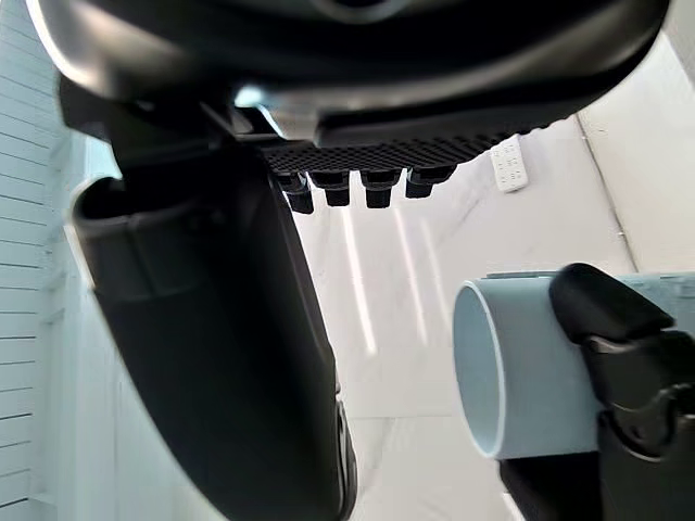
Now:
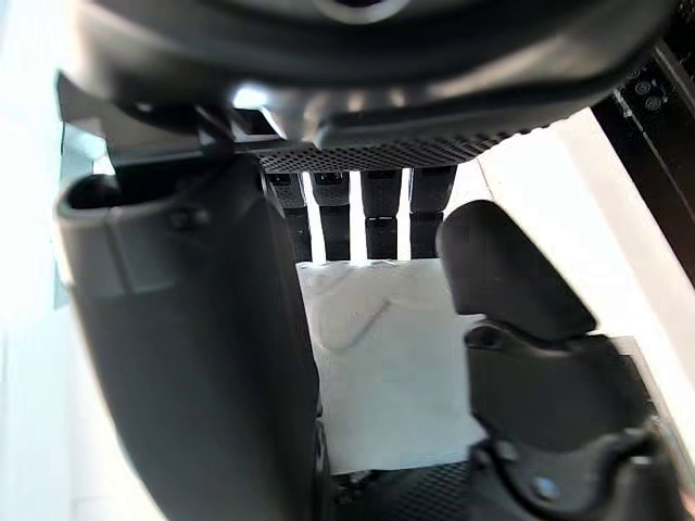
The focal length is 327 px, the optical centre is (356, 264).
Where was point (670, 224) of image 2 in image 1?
out of view
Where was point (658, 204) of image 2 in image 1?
out of view
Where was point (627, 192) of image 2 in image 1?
out of view
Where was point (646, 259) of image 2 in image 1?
out of view
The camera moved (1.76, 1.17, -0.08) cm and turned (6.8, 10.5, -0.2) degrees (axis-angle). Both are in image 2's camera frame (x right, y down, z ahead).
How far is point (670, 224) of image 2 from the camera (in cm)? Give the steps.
Same point in image 1: out of view, so can't triangulate
Depth by eye ≈ 34.4 cm
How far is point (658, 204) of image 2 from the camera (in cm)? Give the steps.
Same point in image 1: out of view, so can't triangulate
Depth by eye ≈ 35.5 cm
